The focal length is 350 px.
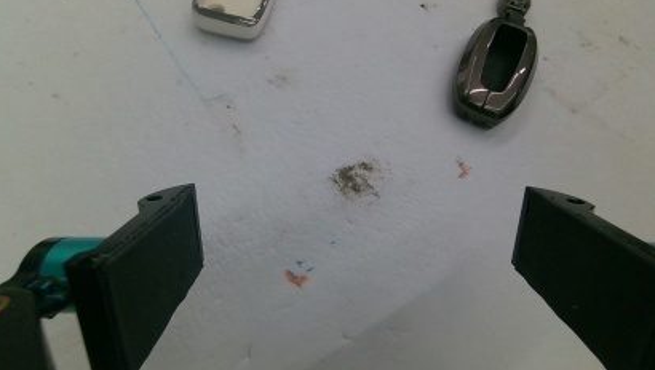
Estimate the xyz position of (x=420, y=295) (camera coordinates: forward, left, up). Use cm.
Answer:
(14.0, -3.8, -4.5)

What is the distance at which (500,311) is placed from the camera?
0.462 feet

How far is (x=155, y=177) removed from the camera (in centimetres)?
15.4

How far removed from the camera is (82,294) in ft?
0.188

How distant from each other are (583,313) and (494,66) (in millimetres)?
159

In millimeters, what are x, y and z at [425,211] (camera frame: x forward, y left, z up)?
(160, -45, -12)

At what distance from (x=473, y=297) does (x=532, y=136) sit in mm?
103

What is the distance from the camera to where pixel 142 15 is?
8.21 inches

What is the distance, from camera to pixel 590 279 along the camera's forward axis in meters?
0.074

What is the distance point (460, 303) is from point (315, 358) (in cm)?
6.2

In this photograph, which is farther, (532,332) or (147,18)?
(147,18)

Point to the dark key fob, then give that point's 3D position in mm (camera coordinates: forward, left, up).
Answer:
(494, 72), at (193, -93, 63)

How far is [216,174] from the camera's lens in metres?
0.158

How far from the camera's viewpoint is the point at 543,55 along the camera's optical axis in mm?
231

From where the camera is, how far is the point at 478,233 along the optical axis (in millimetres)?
158

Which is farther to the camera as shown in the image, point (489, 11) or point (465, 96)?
point (489, 11)

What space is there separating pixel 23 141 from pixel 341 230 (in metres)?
0.151

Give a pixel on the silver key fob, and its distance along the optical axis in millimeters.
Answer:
[234,11], 198 millimeters
